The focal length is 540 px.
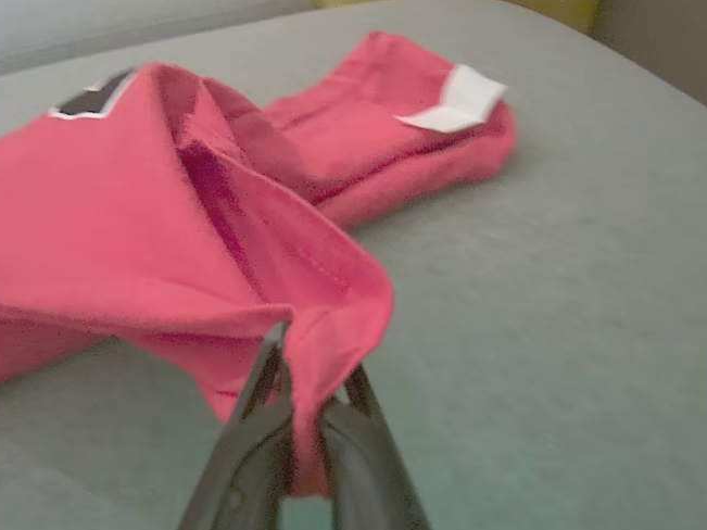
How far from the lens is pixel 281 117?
0.852 feet

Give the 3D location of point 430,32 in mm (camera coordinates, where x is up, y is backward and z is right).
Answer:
(165, -395, 54)

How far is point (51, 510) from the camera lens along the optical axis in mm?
153

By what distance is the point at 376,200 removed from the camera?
0.764 feet

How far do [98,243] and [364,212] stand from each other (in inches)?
4.49

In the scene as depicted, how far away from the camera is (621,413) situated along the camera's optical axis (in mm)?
179

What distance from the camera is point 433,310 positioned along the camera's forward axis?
0.672 feet

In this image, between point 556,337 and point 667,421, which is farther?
point 556,337

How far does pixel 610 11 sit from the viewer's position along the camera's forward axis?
0.661 m

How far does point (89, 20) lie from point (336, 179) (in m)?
0.459

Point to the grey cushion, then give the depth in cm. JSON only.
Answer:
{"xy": [636, 316], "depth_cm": 20.4}

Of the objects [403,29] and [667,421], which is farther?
[403,29]

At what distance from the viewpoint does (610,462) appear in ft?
0.551

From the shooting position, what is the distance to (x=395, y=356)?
0.191 m

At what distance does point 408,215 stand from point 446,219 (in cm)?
1.6

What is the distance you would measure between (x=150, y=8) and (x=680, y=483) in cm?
60.1

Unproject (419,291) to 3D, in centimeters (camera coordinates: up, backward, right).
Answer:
(-1.1, -21.0, 2.5)

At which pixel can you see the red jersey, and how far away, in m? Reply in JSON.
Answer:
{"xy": [39, 218], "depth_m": 0.159}
